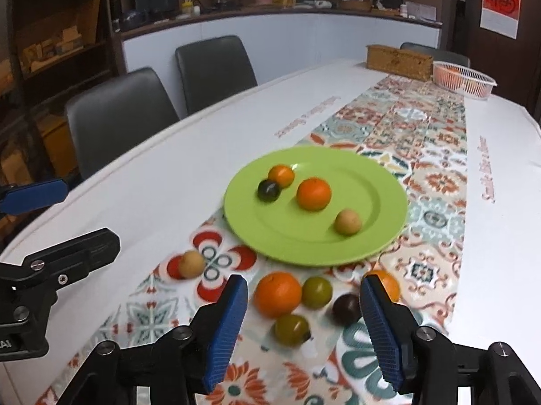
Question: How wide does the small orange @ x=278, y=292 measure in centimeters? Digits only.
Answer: 4.2

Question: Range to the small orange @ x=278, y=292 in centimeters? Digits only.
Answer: 20.6

